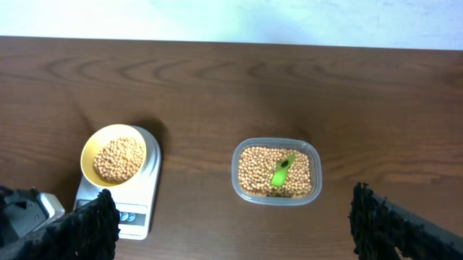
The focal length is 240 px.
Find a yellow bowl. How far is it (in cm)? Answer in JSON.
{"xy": [110, 133], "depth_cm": 45.3}
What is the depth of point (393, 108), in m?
0.54
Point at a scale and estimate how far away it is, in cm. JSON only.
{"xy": [134, 195], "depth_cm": 46.0}
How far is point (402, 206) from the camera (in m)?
0.46
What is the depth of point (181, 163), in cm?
50.3
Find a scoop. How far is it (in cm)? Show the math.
Pixel: (283, 165)
Edge pixels: (274, 185), (288, 157)
Apparent span = √((288 − 274)² + (185 − 157)²) = 31 px
Real span ≈ 6.1 cm
Distance = focal length × real span ÷ apparent span = 240 × 6.1 ÷ 31 = 47.2 cm
